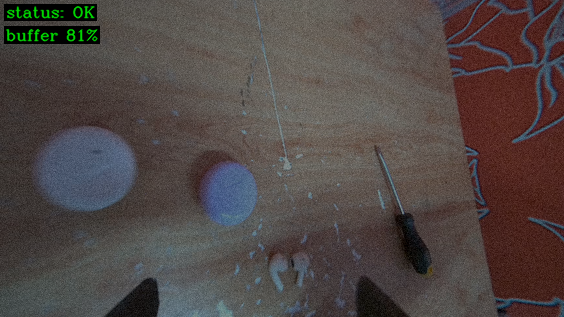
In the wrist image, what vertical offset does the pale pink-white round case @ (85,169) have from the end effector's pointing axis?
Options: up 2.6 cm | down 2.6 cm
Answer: up 2.6 cm
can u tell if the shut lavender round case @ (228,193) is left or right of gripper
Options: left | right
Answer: left
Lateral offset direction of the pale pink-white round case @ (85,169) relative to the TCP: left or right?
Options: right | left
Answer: left
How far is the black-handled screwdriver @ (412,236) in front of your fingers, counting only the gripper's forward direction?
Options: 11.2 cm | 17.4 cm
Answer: 17.4 cm
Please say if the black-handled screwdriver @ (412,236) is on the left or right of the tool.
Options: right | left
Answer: right
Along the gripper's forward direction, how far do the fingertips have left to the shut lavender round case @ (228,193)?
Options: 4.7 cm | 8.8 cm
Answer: 8.8 cm
